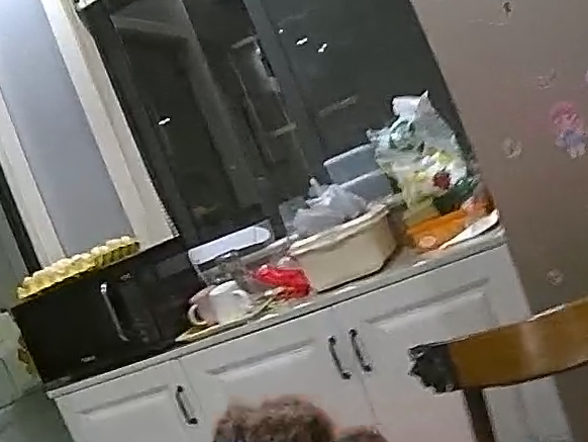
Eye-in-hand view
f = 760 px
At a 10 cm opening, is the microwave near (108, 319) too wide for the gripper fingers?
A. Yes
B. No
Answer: A. Yes
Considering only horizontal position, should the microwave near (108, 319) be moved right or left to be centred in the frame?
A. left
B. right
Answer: B. right
